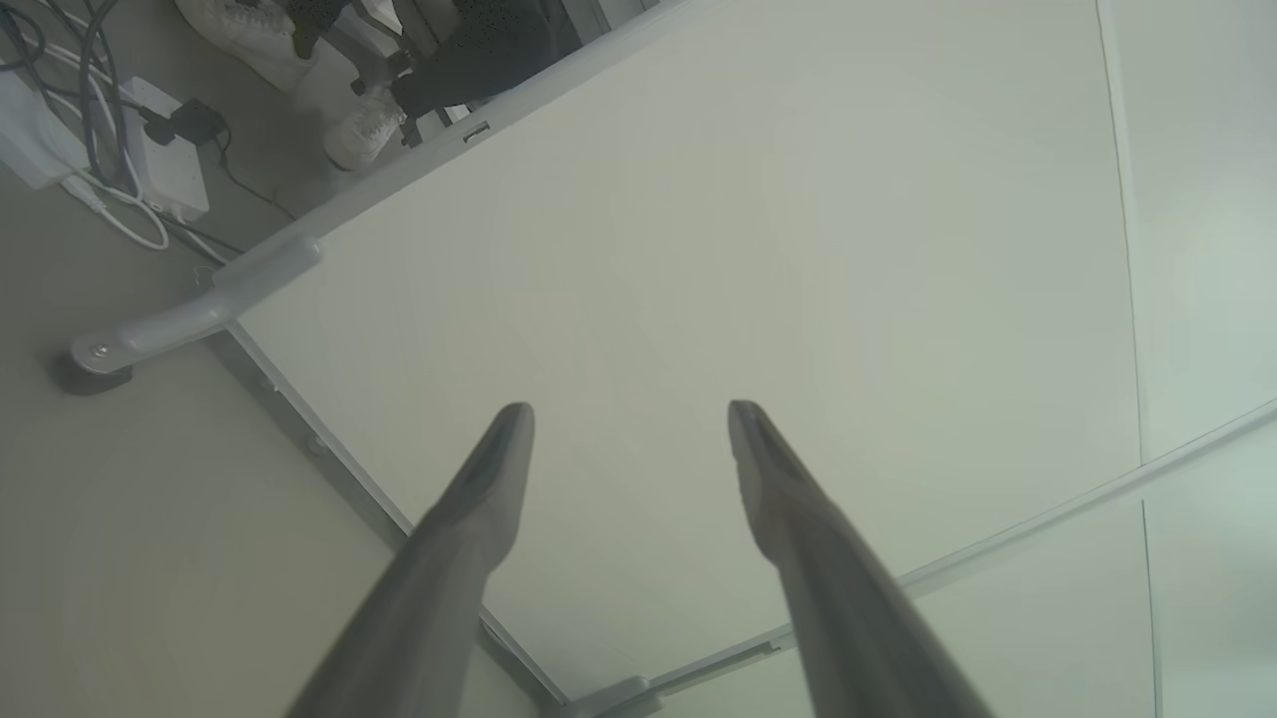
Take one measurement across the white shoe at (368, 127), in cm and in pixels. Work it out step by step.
True size ≈ 21.6 cm
Opposite edges: (334, 163), (394, 101)
Apparent size = √((394 - 334)² + (163 - 101)²) = 86 px
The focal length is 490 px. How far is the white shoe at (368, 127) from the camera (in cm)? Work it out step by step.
Distance from the camera = focal length · true size / apparent size = 490 · 21.6 / 86 = 123.1 cm
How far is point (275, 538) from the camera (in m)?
0.618
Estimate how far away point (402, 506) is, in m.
0.739
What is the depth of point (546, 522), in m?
0.764
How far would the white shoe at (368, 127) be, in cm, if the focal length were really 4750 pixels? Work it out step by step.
Distance from the camera = focal length · true size / apparent size = 4750 · 21.6 / 86 = 1193.0 cm
